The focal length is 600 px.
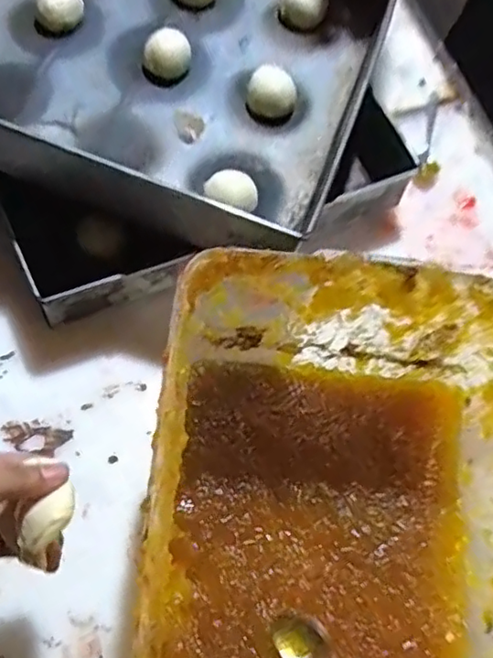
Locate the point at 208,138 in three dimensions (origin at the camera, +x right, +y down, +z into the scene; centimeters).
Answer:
(-4.0, -18.1, 62.8)

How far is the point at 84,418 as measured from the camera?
55.9 centimetres

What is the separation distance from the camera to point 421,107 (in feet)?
2.577

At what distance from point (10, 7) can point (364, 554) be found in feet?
2.176

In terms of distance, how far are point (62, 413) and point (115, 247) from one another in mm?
186

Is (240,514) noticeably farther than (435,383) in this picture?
No

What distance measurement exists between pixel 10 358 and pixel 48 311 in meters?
0.062

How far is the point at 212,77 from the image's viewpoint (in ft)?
2.210

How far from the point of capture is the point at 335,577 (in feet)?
1.641

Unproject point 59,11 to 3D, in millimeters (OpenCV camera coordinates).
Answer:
(-192, -315, 655)

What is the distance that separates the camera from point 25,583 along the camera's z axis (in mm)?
496

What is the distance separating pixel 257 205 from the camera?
58.0cm

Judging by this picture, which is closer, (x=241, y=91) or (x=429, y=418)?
(x=429, y=418)

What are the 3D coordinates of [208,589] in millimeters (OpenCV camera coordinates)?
(-32, 222, 486)

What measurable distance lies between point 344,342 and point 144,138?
283mm

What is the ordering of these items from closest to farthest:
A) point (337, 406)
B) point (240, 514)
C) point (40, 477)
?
point (40, 477) → point (240, 514) → point (337, 406)

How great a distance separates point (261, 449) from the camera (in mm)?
543

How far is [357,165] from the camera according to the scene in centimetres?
70.1

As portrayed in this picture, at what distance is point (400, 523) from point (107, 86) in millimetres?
513

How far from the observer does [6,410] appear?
554 mm

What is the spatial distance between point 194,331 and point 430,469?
246 mm

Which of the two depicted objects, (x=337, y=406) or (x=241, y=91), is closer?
(x=337, y=406)

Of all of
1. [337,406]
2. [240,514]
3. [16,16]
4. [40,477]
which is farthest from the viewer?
[16,16]
